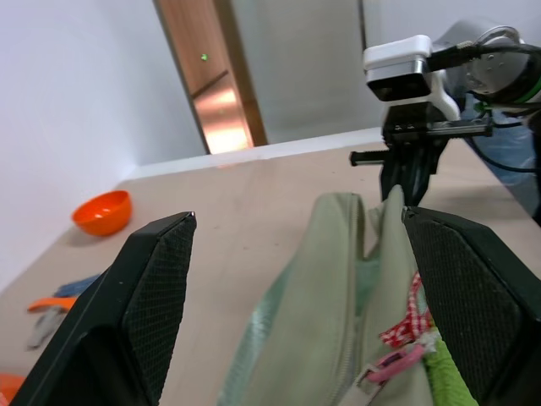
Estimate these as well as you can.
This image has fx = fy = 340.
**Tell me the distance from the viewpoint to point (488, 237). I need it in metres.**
Around 0.072 metres

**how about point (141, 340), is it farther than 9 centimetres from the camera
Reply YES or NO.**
NO

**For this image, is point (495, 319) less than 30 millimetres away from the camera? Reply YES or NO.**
NO

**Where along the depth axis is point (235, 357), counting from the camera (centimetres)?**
Around 31.5 centimetres

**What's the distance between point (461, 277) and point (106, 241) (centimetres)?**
Around 63.3 centimetres

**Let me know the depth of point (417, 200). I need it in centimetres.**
Around 26.8 centimetres

